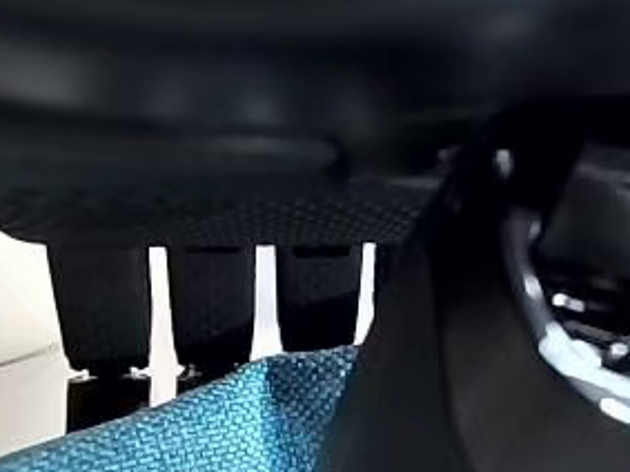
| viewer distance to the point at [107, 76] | 5.9 cm |
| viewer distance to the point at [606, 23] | 5.7 cm |
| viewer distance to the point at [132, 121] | 6.2 cm |
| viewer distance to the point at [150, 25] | 5.7 cm |
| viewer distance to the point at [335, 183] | 7.5 cm |
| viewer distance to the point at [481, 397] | 6.1 cm |
